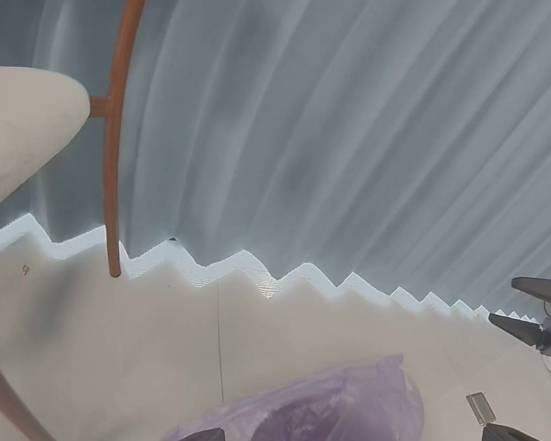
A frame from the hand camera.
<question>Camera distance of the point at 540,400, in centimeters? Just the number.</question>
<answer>69.7</answer>
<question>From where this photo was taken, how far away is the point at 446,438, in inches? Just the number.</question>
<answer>19.5</answer>
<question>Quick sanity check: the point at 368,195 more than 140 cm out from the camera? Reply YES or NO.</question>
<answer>NO</answer>
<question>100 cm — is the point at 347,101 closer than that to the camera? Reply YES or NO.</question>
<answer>YES</answer>
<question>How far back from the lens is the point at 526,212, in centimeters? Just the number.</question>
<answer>78.8</answer>
